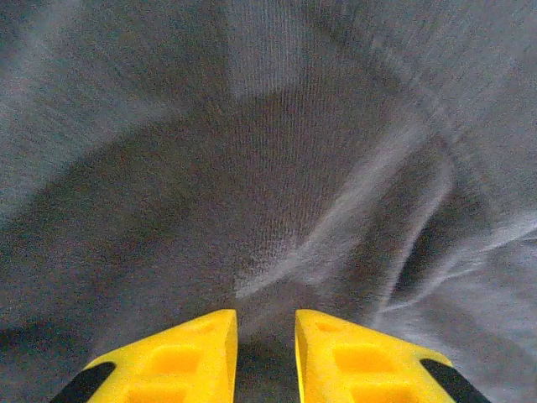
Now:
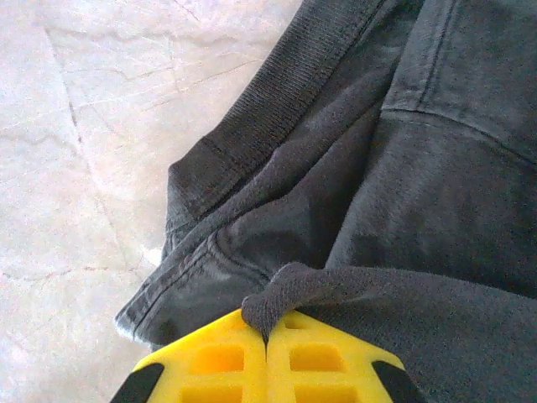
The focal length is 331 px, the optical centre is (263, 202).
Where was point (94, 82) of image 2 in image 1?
out of view
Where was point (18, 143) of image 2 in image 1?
out of view
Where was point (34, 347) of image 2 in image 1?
out of view
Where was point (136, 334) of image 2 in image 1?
out of view
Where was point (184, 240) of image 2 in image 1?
out of view
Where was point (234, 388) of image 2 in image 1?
on the gripper
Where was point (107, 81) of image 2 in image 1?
out of view
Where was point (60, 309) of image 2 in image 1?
out of view
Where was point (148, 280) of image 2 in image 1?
out of view
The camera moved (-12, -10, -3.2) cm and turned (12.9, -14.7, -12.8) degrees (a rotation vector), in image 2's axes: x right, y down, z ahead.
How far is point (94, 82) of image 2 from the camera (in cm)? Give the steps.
Match in image 1: out of view, so can't triangulate
Depth by eye ~ 14.0 cm
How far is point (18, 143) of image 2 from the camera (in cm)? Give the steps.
Match in image 1: out of view, so can't triangulate
Depth by eye ~ 14.7 cm
